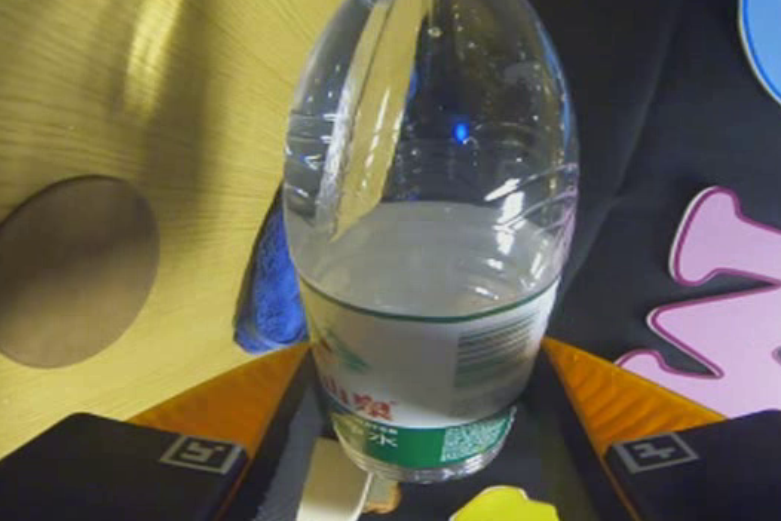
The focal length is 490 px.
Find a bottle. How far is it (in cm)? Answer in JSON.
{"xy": [431, 152], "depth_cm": 8.6}
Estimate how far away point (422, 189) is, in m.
0.09
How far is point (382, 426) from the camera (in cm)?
11.5
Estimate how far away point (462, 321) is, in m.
0.10
